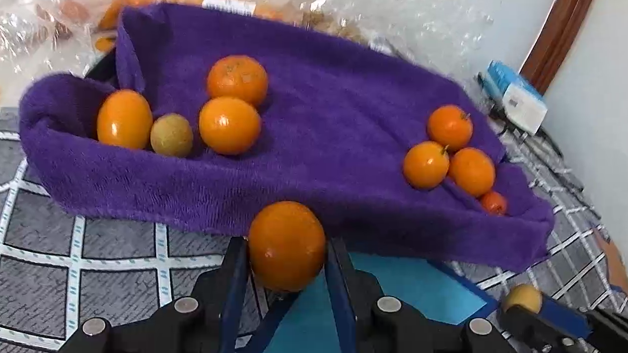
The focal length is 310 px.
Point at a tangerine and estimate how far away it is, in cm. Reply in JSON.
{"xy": [286, 236], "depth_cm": 11.1}
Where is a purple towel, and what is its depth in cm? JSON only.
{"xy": [345, 110], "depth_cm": 24.9}
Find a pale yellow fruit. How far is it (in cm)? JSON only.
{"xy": [171, 134], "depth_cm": 15.1}
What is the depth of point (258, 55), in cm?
27.2
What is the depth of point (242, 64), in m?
0.19
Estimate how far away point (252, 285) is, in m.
0.13
